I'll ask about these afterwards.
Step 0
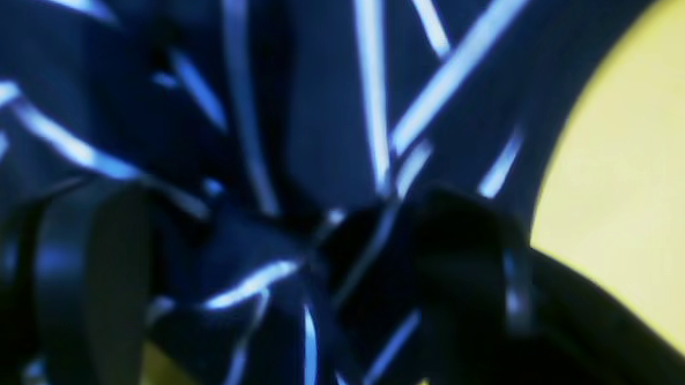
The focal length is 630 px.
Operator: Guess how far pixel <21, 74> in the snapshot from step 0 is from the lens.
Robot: approximately 4.5 inches
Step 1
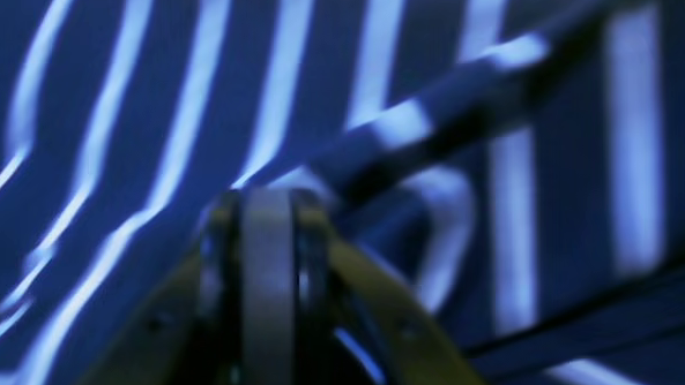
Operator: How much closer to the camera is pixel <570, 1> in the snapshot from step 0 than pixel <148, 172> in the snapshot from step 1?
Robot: 1.3 inches
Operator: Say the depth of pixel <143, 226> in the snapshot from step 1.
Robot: approximately 7.1 inches
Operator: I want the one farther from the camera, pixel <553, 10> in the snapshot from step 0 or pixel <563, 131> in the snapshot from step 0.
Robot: pixel <563, 131> in the snapshot from step 0
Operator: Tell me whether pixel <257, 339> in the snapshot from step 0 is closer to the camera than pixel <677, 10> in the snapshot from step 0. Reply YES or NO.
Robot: YES
